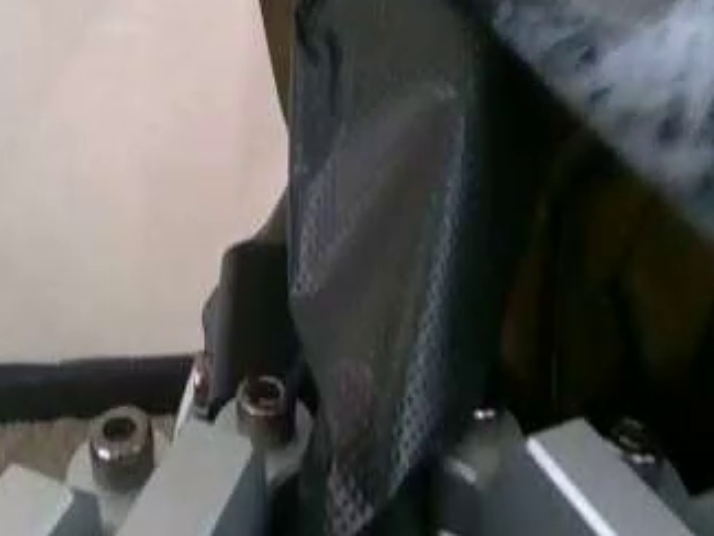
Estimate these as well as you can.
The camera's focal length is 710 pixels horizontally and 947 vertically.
sensor-to-surface at (x=148, y=392) distance ... 0.55m
the surface at (x=67, y=343) camera range ... 0.50m
the surface at (x=3, y=211) depth (from camera) ... 0.42m
nearer item, the surface at (x=84, y=196) vs the surface at (x=157, y=376) ... the surface at (x=84, y=196)
Euclidean distance the surface at (x=212, y=179) to the surface at (x=84, y=196) ... 0.08m
spatial distance the surface at (x=3, y=211) to the surface at (x=67, y=343) ... 0.11m
depth to the surface at (x=117, y=249) ... 0.46m
